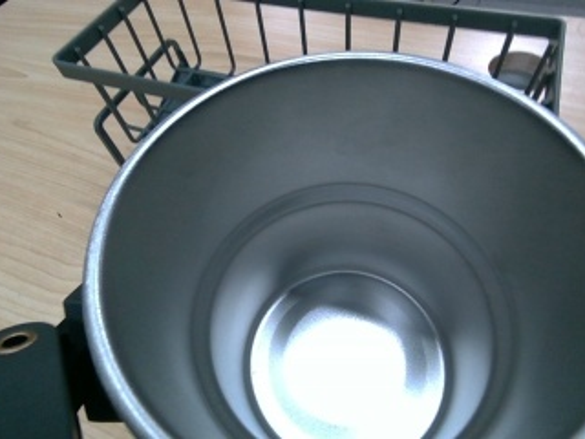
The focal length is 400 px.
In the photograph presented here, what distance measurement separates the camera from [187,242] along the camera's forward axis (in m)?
0.08

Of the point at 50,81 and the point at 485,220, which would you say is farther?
the point at 50,81

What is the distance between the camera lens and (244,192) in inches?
3.29

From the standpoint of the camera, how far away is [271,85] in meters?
0.07

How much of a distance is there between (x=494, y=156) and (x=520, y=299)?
2.5 cm

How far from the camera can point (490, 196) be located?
0.07 m

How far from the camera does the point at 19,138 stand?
0.33 m

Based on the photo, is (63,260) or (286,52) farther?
(286,52)

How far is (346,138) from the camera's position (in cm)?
8.1

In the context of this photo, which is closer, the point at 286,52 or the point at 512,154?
the point at 512,154

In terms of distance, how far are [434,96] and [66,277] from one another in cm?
25.4

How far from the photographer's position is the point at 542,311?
61 millimetres

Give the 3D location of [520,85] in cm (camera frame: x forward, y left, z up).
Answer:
(31.6, -18.5, 10.9)

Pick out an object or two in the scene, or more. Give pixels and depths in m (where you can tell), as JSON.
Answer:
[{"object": "steel cup", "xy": [370, 266]}, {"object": "disc", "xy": [516, 66], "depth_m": 0.328}, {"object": "basket", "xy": [192, 55]}]

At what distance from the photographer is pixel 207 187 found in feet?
0.25

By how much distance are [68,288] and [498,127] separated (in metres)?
0.26

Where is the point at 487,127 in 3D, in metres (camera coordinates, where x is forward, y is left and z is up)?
(0.065, -0.033, 0.015)

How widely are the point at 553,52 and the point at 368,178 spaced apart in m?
0.15
